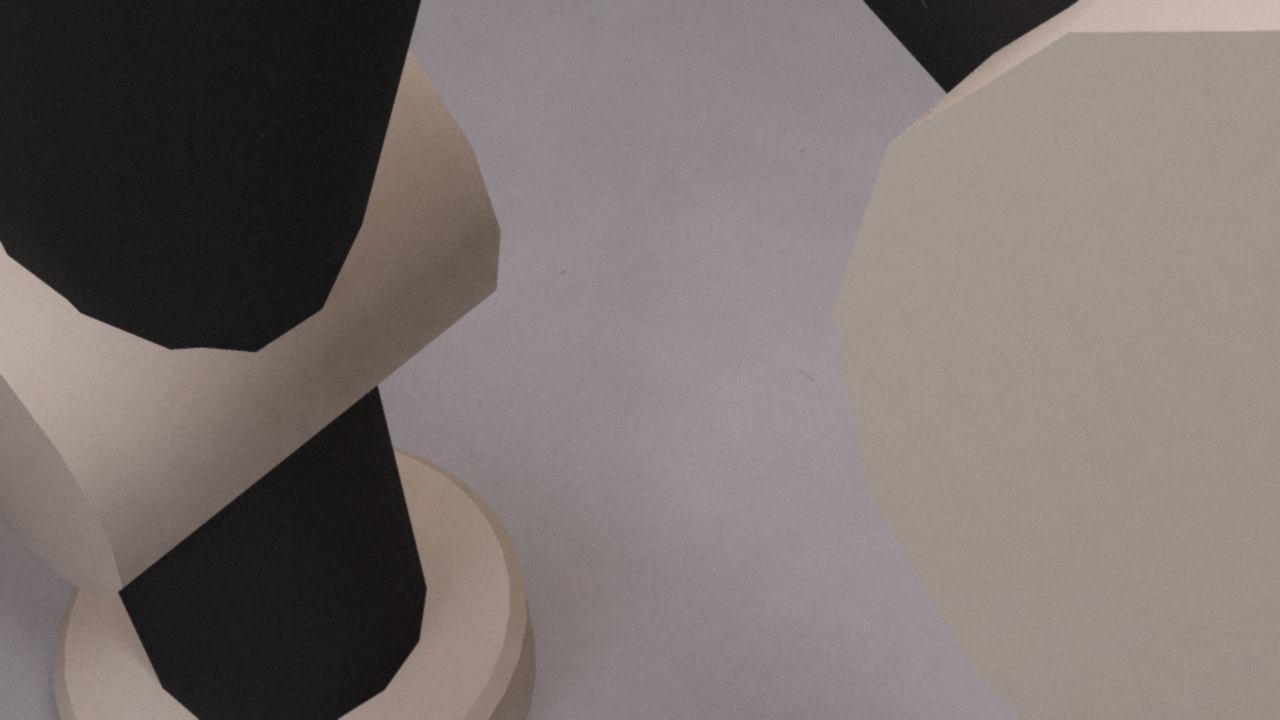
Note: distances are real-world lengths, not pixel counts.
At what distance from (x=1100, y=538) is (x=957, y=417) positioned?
0.015 meters

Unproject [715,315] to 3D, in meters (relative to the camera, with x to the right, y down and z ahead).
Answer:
(0.025, -0.014, 0.594)

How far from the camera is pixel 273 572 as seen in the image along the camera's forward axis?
41.0cm

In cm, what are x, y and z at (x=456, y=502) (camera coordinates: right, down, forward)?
(-5.1, 3.9, 50.4)

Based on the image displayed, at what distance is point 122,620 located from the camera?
0.484 metres

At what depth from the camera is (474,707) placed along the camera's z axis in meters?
0.461

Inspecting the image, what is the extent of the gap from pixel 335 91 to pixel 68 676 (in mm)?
252

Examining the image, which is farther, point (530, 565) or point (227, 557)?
point (530, 565)

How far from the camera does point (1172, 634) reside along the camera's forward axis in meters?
0.146

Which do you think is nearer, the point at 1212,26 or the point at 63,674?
the point at 1212,26

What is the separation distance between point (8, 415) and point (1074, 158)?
0.848ft

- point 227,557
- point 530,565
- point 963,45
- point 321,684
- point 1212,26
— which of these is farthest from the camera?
point 530,565

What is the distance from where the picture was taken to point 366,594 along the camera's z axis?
0.438m

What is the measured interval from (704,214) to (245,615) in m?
0.259

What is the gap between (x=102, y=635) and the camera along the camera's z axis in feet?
1.578

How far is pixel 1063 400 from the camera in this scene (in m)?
0.138

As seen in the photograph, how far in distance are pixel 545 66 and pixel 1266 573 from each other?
1.869 ft

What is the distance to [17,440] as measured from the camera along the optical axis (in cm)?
34.2

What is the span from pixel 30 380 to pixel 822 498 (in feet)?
0.904

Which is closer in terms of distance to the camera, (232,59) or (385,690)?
(232,59)

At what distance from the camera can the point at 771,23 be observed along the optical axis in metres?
0.694

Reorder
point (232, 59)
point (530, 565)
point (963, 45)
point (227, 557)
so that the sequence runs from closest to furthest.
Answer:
point (963, 45), point (232, 59), point (227, 557), point (530, 565)

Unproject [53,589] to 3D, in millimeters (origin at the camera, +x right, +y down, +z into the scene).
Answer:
(-172, 67, 535)
